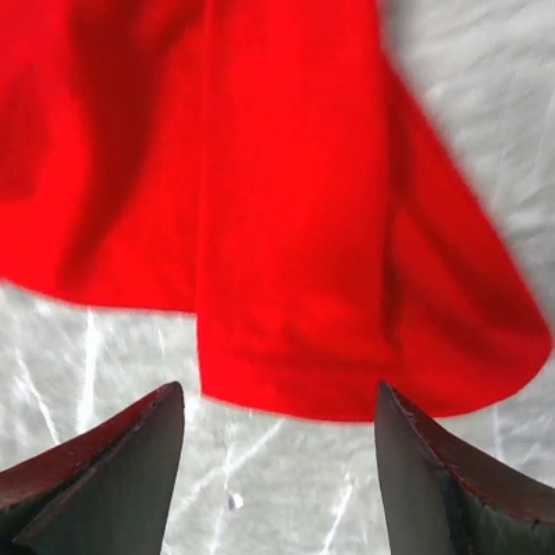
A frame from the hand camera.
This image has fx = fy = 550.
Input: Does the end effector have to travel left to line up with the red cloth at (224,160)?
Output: Yes
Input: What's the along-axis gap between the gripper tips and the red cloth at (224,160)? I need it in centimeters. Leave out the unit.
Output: 7.0
